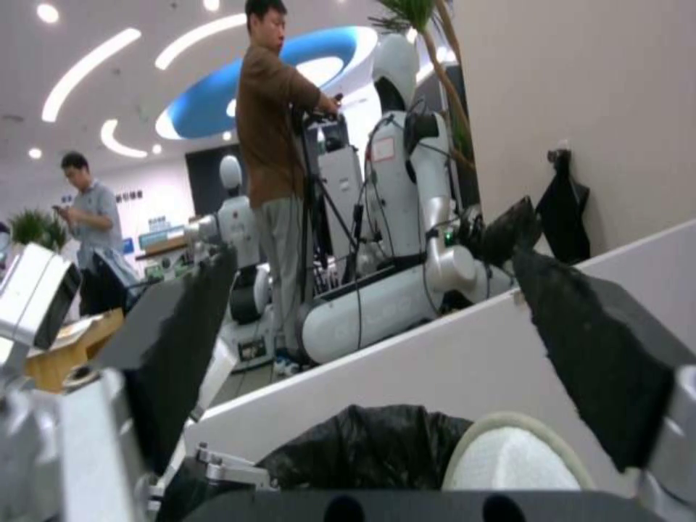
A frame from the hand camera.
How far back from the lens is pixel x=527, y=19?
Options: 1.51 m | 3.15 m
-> 1.51 m
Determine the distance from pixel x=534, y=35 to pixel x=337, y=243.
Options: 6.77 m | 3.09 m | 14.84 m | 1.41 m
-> 1.41 m
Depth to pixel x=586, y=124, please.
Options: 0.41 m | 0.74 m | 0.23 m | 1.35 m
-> 1.35 m
